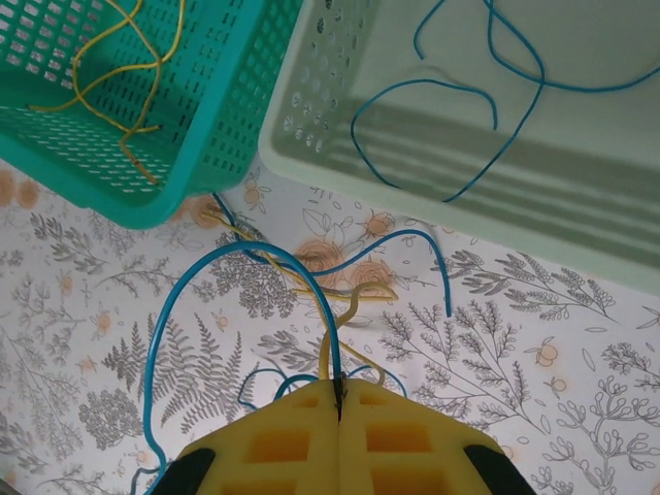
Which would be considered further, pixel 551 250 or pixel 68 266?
pixel 68 266

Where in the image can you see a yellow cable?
(354, 299)

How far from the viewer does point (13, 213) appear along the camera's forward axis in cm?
40.5

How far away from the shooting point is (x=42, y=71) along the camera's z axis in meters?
0.34

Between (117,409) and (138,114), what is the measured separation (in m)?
0.26

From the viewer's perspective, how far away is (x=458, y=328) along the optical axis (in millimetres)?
264

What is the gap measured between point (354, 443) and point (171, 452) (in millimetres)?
332

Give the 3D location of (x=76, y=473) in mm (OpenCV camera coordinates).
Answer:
(-235, 207, 364)

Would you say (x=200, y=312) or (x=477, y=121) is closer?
(x=477, y=121)

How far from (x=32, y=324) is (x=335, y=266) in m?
0.33

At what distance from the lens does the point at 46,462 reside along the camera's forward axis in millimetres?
377

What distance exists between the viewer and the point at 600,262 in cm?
16.9

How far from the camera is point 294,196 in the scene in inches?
12.05

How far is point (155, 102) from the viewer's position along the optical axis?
13.71 inches

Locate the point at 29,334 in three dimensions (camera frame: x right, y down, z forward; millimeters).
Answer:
(-298, 86, 391)

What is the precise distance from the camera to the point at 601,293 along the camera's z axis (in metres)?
0.24

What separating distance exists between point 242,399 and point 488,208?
22.9 centimetres

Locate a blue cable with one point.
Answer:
[239, 248]

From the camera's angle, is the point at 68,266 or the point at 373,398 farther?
the point at 68,266
